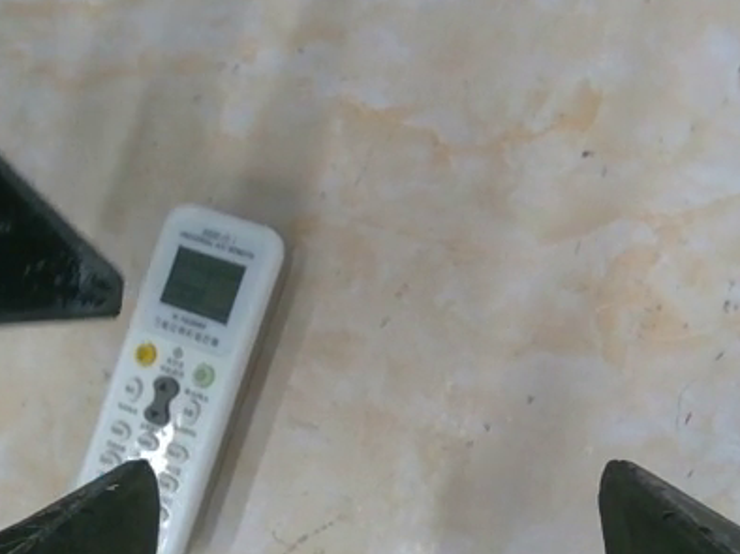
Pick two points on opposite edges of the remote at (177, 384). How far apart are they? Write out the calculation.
Real size ≈ 4.8 cm
Opposite edges: (117, 365), (235, 404)
Size in the image = sqrt((235 - 117)^2 + (404 - 365)^2) = 124 px
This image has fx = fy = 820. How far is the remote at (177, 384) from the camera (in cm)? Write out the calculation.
Depth = focal length * real size / size in the image = 820 * 4.8 / 124 = 31.7 cm
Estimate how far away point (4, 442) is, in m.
0.337
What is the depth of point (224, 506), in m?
0.313
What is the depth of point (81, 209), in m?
0.339
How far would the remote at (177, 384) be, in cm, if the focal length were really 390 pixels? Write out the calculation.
Depth = focal length * real size / size in the image = 390 * 4.8 / 124 = 15.1 cm
